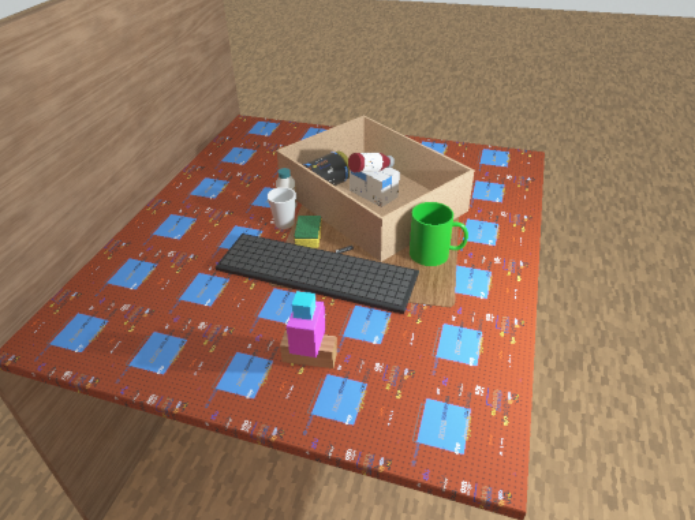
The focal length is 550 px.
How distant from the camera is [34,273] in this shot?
43.97 inches

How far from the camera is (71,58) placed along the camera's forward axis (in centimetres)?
109.8

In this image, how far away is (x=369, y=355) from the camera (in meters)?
1.04

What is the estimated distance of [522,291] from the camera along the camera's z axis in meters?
1.17

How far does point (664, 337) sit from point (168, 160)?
1781mm

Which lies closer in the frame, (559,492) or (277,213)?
(277,213)

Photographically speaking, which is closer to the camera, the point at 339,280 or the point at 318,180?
the point at 339,280

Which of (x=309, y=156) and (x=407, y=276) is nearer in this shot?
(x=407, y=276)

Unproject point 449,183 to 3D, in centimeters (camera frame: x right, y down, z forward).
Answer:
(23.7, -17.8, 127.0)

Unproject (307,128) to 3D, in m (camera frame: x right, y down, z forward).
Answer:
(-0.128, -0.423, 1.751)

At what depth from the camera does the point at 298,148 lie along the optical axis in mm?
1439

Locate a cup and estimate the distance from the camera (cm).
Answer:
(283, 209), 129.7 cm

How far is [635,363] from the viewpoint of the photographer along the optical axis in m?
1.90

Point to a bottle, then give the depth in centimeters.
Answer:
(369, 161), 131.5 centimeters

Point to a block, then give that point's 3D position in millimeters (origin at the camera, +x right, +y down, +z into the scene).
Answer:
[306, 333], at (-70, 126, 943)

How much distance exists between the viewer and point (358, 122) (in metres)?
1.54

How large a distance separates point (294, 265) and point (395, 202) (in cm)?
35.4

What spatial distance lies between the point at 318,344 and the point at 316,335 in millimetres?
40

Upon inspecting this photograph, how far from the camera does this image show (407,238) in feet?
4.16

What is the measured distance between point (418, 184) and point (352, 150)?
0.23 m
